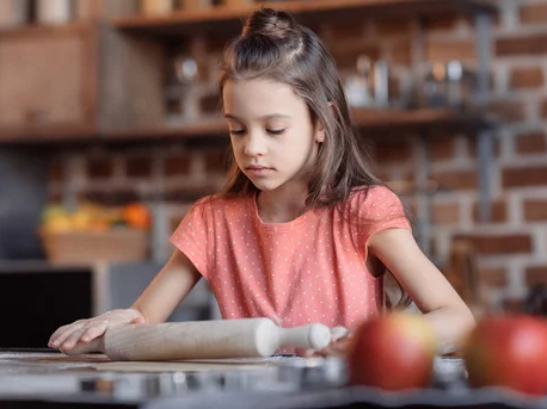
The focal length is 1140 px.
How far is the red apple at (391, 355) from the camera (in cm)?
76.4
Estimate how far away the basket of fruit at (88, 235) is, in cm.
305.3
